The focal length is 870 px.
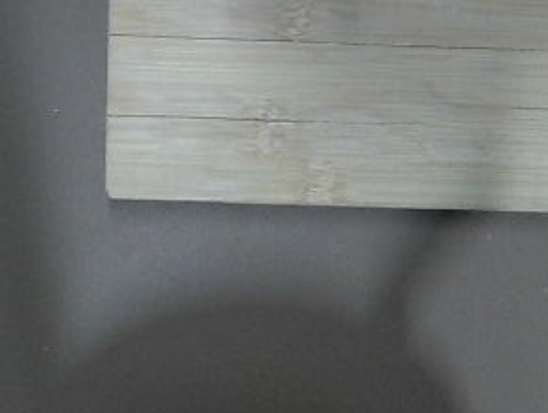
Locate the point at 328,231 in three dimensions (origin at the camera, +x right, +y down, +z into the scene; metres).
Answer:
(0.022, 0.010, 0.366)

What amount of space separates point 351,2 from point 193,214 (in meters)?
0.106

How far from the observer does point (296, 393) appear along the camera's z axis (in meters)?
0.384

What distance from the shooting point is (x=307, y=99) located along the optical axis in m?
0.335

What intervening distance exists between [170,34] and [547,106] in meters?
0.148

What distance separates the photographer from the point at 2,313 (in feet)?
1.183

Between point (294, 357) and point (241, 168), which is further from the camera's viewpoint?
point (294, 357)

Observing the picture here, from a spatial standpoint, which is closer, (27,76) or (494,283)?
(27,76)

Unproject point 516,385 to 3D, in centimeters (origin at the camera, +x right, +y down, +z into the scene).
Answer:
(10.2, 7.5, 39.4)

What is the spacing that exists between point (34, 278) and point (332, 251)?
0.406 feet

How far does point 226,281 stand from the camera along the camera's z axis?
367mm

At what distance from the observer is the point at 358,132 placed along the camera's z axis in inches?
13.42

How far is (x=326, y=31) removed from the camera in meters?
0.329

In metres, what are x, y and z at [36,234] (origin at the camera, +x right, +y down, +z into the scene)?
(-0.097, 0.012, 0.353)

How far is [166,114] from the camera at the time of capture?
0.331m

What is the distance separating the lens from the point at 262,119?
1.100 ft

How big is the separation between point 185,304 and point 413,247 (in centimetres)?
9.7

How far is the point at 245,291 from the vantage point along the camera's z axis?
0.369 meters

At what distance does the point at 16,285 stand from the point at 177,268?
0.222ft

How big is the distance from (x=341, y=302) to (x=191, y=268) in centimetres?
6.5

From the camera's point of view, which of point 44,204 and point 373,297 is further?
point 373,297
